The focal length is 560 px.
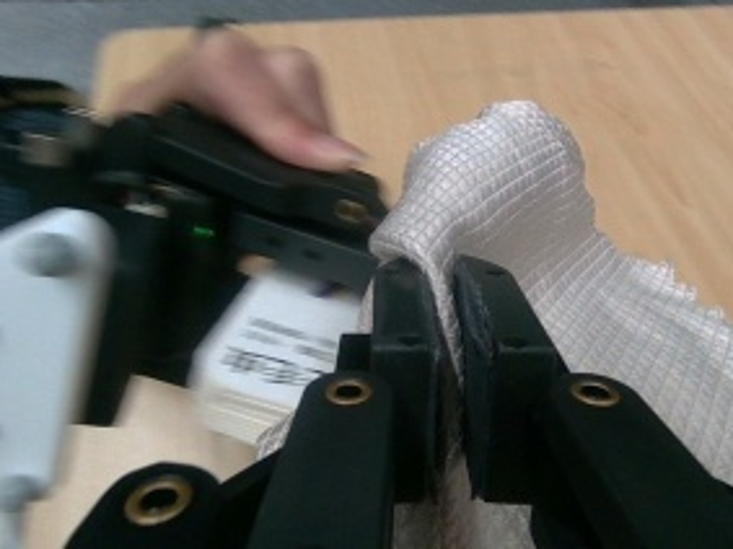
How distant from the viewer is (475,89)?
43.8cm

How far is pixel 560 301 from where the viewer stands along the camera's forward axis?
160mm

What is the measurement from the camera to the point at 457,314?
0.10 metres

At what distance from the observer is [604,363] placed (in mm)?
152

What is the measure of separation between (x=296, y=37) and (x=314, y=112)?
14.20 inches

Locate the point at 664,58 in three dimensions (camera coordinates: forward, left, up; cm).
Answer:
(47.7, -25.7, 18.6)

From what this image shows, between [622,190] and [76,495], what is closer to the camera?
[76,495]

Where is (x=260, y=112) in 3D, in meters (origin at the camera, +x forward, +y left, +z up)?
(0.127, 0.024, 0.036)

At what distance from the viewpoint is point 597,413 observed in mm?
66

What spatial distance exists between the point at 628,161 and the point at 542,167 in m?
0.31

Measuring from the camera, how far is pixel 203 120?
12.9 centimetres

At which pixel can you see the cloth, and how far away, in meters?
(560, 229), 0.156 meters

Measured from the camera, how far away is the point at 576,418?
0.07 meters

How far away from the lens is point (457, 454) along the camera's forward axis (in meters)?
0.09

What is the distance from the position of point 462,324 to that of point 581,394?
0.086 feet

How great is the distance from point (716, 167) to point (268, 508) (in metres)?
0.45

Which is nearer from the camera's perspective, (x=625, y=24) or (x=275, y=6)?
(x=625, y=24)

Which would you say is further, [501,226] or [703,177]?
[703,177]
